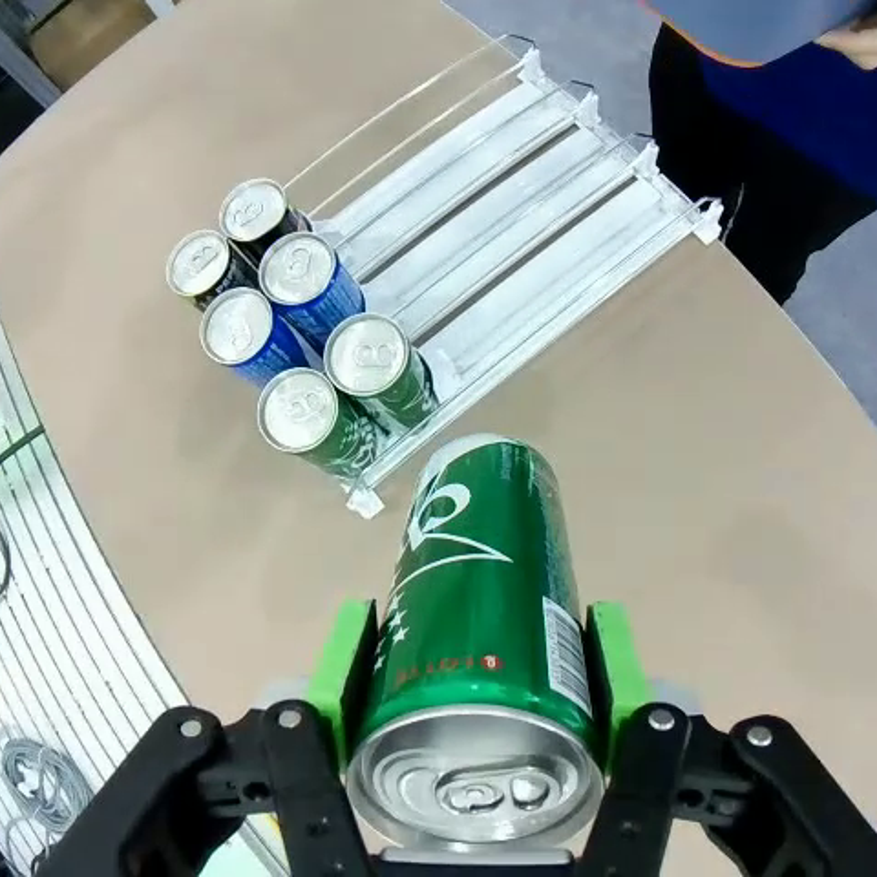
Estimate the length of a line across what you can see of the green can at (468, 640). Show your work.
Real size ≈ 4.1 cm
Opposite edges: (378, 646), (580, 634)
Apparent size = √((580 - 378)² + (646 - 634)²) = 202 px
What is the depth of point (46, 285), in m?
0.59
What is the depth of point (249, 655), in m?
0.51
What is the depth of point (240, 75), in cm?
60.5
